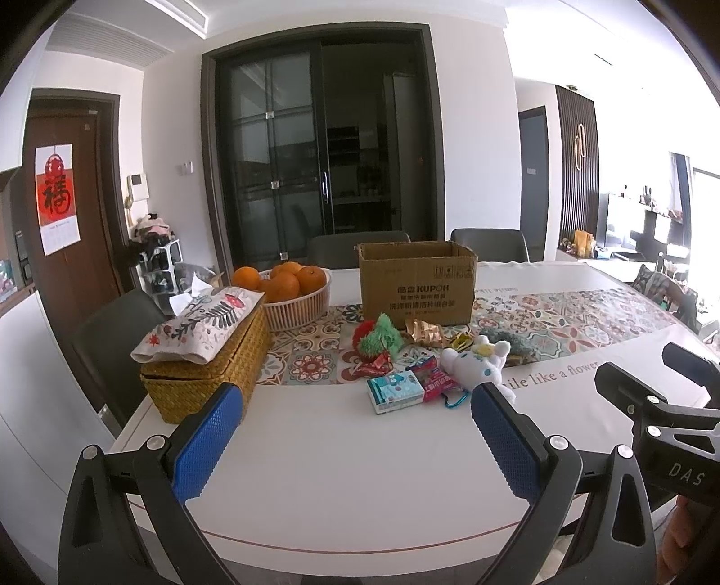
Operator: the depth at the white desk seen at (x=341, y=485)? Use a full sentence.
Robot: The white desk seen at (x=341, y=485) lies at roughly 0.27 meters from the camera.
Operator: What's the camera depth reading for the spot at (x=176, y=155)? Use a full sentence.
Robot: The camera is separated from the spot at (x=176, y=155) by 1.42 meters.
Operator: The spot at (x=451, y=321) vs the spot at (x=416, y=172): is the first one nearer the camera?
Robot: Yes.
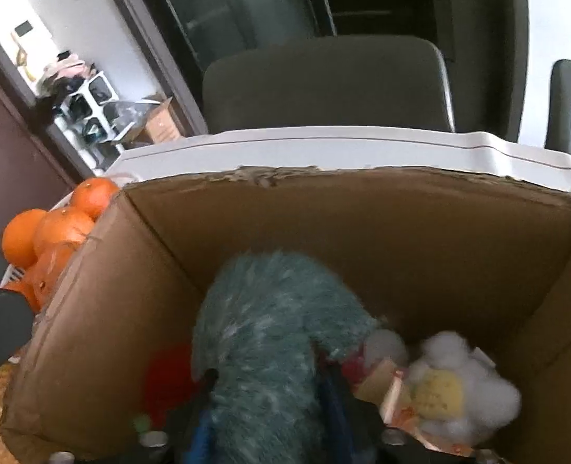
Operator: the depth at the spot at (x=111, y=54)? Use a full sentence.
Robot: The spot at (x=111, y=54) lies at roughly 1.29 meters from the camera.
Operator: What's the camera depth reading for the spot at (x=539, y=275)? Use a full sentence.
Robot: The camera is separated from the spot at (x=539, y=275) by 0.12 meters.
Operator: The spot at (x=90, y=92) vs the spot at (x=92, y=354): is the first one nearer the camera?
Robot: No.
